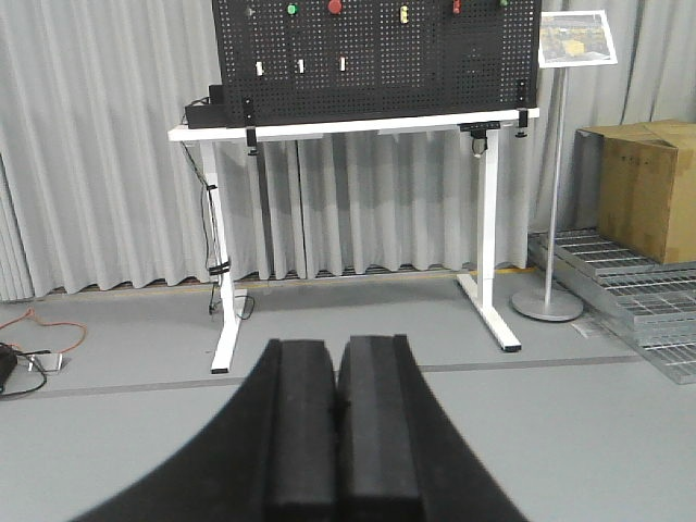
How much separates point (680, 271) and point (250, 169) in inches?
70.12

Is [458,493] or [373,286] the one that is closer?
[458,493]

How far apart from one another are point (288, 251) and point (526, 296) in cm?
108.0

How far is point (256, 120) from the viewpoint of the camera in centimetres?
167.8

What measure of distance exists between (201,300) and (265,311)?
33.5 centimetres

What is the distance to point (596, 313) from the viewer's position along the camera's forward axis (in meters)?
2.101

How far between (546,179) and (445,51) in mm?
1248

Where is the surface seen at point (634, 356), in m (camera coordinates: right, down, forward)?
(1.019, 0.403, 1.837)

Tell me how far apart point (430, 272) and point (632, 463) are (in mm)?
1308

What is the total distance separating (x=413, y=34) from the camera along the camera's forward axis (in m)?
1.625

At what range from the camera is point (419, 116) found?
1701mm

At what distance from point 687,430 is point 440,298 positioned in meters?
1.044

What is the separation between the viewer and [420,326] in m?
2.120

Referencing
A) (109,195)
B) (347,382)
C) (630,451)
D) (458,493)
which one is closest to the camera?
(458,493)

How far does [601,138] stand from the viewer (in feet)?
7.904

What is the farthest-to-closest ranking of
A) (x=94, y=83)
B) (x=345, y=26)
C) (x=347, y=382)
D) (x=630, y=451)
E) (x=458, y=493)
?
(x=94, y=83), (x=345, y=26), (x=630, y=451), (x=347, y=382), (x=458, y=493)

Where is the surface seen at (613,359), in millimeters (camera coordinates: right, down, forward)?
(946, 413, 1832)

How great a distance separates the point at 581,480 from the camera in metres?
1.329

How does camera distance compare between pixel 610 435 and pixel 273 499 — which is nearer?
pixel 273 499

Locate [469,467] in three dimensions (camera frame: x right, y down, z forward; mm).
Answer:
(20, 33, 79)

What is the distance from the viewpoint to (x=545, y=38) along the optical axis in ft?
6.054

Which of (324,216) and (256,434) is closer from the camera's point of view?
(256,434)

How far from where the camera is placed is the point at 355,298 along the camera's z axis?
2.395 metres
